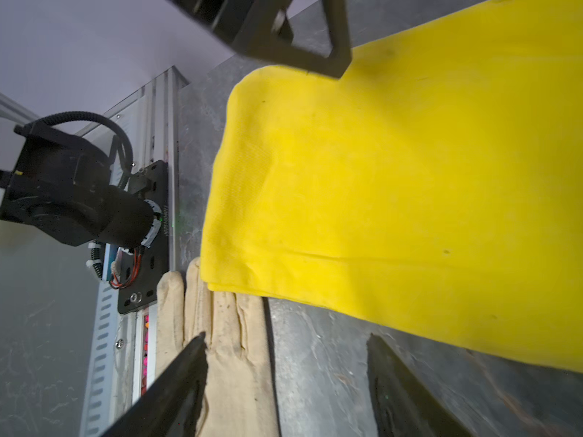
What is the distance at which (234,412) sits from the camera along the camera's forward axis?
0.21 metres

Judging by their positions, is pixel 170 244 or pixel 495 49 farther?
pixel 170 244

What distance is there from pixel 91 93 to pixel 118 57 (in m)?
0.10

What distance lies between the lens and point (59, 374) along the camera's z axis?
30.0cm

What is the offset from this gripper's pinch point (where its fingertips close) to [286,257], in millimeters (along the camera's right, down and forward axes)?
(-2, -18, 118)

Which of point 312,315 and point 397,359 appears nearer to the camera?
point 397,359

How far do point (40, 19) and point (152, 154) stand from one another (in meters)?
0.26

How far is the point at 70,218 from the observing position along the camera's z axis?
0.21 meters

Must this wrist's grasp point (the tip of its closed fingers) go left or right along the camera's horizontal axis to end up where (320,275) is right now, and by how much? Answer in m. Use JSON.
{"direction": "right", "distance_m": 0.026}

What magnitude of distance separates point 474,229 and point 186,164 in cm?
34.3

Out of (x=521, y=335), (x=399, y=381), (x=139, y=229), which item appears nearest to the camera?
(x=399, y=381)

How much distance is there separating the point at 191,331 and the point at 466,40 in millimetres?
344

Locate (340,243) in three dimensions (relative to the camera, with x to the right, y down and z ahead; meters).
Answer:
(0.039, 0.019, 0.203)

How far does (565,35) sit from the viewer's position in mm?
176

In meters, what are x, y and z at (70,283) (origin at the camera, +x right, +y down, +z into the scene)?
(-0.332, 0.091, 0.355)

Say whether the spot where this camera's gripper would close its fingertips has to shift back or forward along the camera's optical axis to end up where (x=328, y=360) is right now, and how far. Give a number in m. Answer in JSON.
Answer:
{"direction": "forward", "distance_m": 0.104}

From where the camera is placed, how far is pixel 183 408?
0.08 metres

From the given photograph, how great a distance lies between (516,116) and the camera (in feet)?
0.60

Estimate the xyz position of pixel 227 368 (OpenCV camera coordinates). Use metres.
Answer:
(-0.058, 0.126, 0.220)

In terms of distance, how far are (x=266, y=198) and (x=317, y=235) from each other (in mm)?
62

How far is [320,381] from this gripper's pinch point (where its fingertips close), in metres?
0.13

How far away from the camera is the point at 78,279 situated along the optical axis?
349mm

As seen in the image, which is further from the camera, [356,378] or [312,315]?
[312,315]

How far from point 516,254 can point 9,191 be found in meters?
0.36

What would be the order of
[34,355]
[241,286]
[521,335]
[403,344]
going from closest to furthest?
[521,335] → [403,344] → [241,286] → [34,355]

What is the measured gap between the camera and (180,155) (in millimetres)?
366

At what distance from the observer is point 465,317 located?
156 mm
